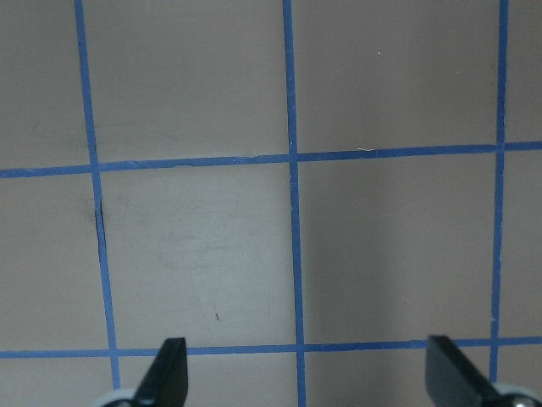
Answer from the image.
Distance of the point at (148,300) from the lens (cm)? 49.5 cm
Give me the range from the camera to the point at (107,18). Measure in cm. 45.3 cm
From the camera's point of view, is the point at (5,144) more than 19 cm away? yes
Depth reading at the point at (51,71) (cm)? 46.3 cm
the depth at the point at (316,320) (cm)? 49.0 cm
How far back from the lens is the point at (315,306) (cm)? 48.8 cm
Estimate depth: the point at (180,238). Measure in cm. 48.3 cm
